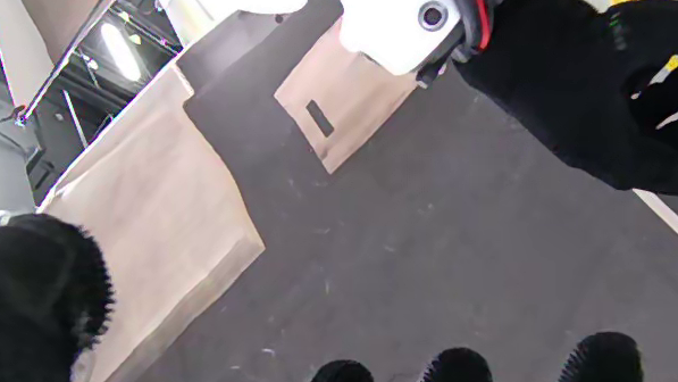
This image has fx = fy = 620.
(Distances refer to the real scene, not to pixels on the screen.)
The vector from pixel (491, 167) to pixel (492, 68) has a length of 0.489 m.
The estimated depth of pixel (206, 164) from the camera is 1.137 m.
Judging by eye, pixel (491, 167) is 0.773 m from the camera.
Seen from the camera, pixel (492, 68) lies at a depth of 0.299 m.
